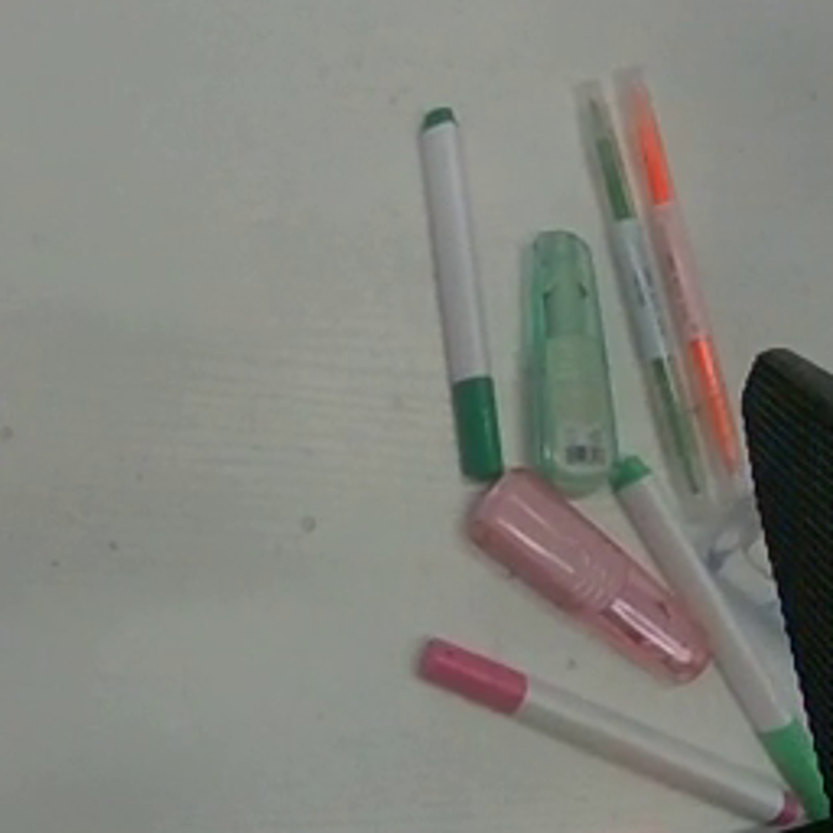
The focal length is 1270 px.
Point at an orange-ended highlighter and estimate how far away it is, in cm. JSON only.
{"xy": [655, 183], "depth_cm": 43.7}
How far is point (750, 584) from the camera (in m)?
0.397
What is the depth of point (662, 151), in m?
0.444
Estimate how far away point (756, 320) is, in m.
0.436
